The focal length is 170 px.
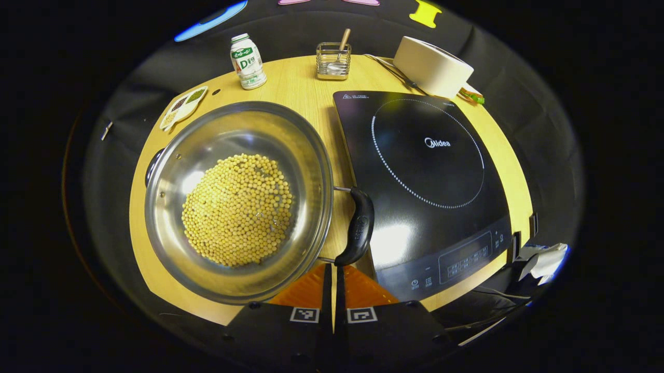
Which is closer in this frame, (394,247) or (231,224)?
(394,247)

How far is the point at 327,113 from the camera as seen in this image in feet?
0.887

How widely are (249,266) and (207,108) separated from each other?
436mm

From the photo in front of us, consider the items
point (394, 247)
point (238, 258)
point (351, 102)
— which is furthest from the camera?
point (351, 102)

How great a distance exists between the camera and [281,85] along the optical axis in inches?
12.01

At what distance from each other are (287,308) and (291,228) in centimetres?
13.6

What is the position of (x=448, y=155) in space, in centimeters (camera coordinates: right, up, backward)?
(16.5, 5.7, -18.8)

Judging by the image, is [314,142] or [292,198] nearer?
[314,142]

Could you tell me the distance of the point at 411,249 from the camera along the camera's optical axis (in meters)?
0.154

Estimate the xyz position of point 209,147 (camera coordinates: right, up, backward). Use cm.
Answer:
(-19.7, 8.0, -20.8)

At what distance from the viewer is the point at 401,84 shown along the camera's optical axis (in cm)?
31.4

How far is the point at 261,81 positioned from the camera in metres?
0.298

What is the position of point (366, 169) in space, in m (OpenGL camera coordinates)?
(0.038, 0.026, -0.180)

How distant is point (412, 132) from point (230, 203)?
278mm

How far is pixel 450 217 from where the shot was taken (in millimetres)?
163

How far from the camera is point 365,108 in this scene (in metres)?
0.209

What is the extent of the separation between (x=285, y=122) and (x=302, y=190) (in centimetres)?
10.0

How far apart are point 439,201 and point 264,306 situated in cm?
20.3

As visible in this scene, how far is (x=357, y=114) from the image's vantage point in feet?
0.673

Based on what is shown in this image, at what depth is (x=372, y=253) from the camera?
0.502 feet

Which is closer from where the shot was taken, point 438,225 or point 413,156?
point 438,225

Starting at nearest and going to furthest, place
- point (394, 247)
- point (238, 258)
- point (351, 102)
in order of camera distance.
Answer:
point (394, 247) < point (238, 258) < point (351, 102)

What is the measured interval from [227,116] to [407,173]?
263mm
